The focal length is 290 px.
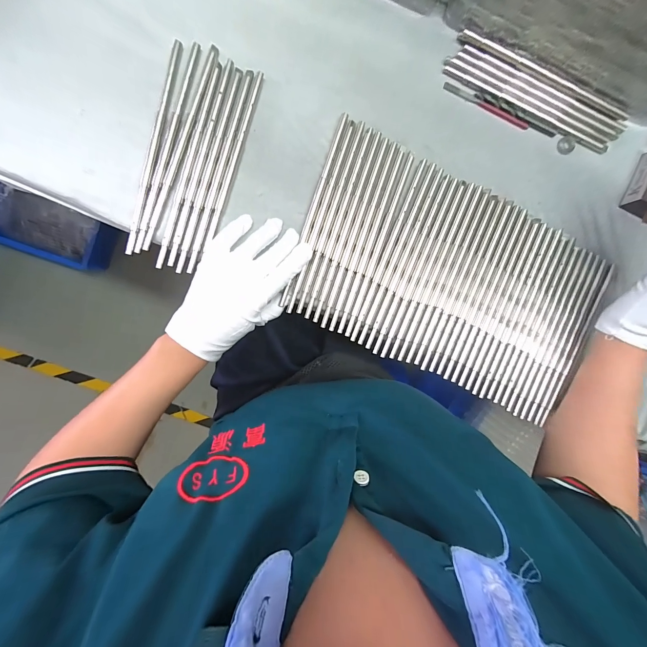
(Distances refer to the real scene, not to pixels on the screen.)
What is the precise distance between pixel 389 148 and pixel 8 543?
47.5 cm

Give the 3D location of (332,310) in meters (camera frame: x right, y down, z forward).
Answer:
(0.009, -0.014, 0.318)

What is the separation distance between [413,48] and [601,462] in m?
0.471

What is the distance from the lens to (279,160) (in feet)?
1.011

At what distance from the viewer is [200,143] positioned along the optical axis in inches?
11.42

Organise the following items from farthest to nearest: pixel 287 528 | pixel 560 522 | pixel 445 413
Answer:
1. pixel 445 413
2. pixel 560 522
3. pixel 287 528

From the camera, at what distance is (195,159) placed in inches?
11.43

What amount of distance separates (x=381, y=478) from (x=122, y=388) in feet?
0.814

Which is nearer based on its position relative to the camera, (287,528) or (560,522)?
(287,528)

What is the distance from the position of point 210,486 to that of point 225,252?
0.207 m

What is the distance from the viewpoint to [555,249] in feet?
1.109

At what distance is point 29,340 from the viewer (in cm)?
103.4

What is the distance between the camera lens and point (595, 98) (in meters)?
0.328

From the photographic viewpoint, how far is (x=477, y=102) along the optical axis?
1.064 ft

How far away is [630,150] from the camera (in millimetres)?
345

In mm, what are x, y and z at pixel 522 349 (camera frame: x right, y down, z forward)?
(234, 30, 341)

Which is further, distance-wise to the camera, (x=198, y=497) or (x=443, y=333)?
(x=443, y=333)

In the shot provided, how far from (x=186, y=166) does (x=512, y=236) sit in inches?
14.26

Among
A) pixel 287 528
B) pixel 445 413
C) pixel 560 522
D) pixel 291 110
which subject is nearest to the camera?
pixel 287 528

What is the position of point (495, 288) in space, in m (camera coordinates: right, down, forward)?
(0.198, -0.040, 0.334)

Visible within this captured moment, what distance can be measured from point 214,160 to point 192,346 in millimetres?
188

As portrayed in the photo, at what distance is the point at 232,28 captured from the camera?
289 millimetres

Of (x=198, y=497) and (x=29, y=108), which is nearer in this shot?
(x=198, y=497)
